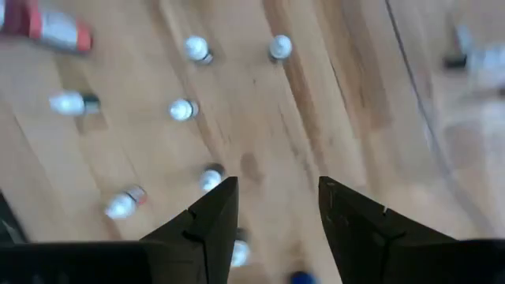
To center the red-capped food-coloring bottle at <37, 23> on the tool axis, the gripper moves 16.4 cm left and 7.2 cm up.
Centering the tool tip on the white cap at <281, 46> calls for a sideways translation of 0.9 cm right.
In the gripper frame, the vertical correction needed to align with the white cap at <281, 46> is 5.6 cm up.
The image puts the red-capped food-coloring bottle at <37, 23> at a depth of 17.8 cm.
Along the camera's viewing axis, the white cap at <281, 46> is 20.2 cm out.
